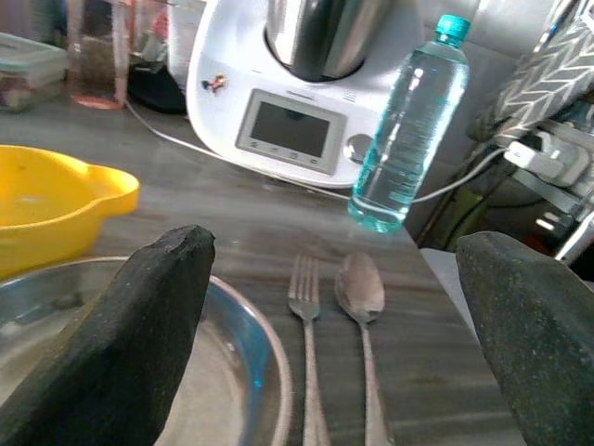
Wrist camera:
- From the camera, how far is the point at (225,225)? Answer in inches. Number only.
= 13.7
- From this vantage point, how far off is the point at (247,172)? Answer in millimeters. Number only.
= 472
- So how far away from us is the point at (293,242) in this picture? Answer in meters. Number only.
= 0.353
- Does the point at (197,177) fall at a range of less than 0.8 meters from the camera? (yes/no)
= yes
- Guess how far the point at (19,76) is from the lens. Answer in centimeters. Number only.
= 41.3
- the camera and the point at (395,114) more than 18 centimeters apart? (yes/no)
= yes
